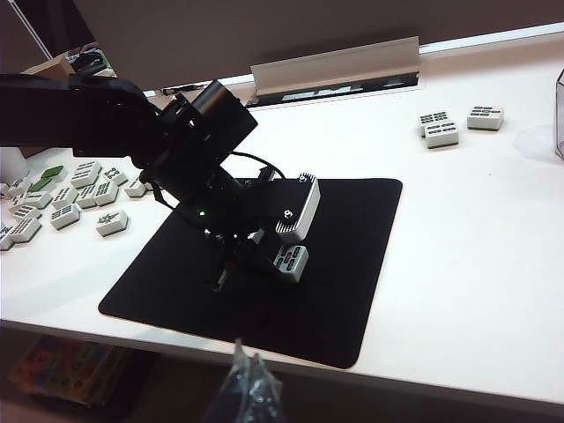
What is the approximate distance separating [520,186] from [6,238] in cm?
83.7

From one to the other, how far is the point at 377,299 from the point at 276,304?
0.116 metres

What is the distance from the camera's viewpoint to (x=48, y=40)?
4.074 feet

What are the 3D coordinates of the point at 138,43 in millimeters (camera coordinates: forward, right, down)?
(1012, -372, -419)

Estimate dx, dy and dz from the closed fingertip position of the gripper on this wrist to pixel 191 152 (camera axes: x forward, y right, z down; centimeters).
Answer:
(28.4, -8.1, -9.2)

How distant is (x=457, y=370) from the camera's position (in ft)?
1.179

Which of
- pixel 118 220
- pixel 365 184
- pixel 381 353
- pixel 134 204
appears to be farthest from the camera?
pixel 134 204

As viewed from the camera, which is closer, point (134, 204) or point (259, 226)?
point (259, 226)

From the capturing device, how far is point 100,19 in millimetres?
988

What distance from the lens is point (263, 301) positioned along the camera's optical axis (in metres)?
0.476

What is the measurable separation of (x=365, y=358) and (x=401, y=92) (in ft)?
1.763

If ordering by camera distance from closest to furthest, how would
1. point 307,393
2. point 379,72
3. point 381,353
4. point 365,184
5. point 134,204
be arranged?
point 381,353, point 365,184, point 134,204, point 379,72, point 307,393

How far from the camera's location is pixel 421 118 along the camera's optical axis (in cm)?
62.9

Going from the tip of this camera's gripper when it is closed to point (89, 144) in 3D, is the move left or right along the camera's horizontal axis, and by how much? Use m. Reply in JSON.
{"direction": "left", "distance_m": 0.162}

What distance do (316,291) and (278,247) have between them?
74mm

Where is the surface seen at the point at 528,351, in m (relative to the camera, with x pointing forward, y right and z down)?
(0.355, 0.213, 0.124)

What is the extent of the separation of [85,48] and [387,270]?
1642mm

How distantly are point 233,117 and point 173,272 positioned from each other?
10.56 inches

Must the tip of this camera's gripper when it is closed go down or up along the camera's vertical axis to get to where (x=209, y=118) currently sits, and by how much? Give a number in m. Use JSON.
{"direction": "up", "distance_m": 0.123}

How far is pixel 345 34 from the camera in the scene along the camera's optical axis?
2.825 ft

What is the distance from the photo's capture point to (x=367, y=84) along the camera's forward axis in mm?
826

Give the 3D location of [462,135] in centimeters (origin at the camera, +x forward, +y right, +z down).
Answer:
(60.8, 26.5, -11.3)

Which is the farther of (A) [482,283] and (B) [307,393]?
(B) [307,393]

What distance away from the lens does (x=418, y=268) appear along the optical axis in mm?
452

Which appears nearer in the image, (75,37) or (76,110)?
(76,110)

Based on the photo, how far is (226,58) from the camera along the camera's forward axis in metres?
0.981

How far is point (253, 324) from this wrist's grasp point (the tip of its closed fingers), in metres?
0.373
